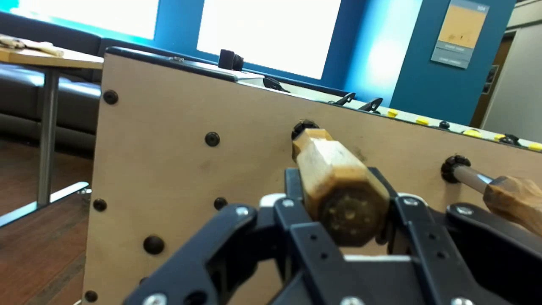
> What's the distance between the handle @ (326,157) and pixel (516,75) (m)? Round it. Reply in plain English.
4.1 meters
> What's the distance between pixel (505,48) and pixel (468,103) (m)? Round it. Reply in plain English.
2.0 meters
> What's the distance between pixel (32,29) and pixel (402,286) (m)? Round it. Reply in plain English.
3.5 meters
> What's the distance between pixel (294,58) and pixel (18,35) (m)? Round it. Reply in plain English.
2.5 meters
